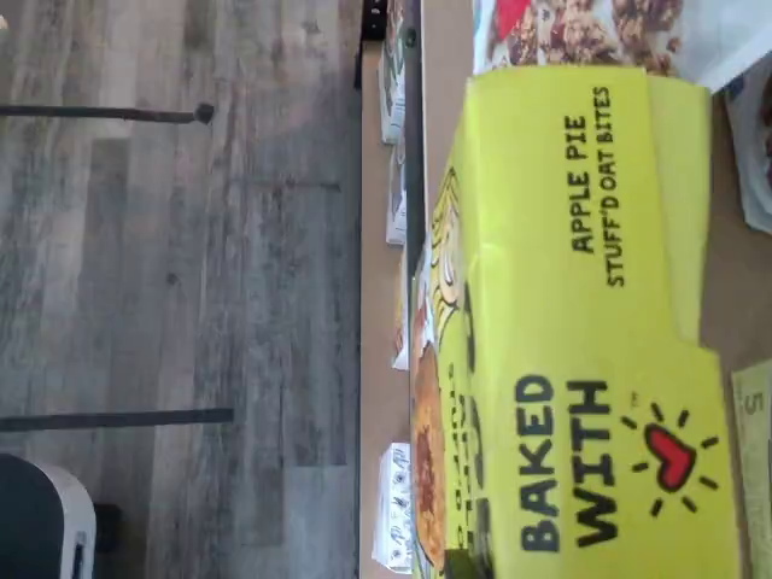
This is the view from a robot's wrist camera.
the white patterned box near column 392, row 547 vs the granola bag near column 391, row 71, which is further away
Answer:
the granola bag
